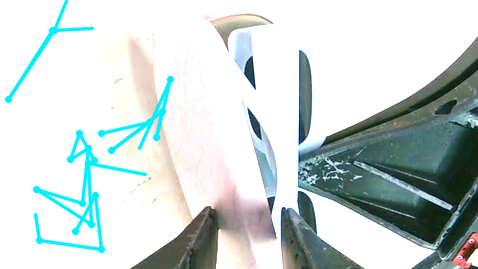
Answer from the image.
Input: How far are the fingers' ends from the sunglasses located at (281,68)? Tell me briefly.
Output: From the fingertips, the distance to the sunglasses located at (281,68) comes to 2.5 inches.
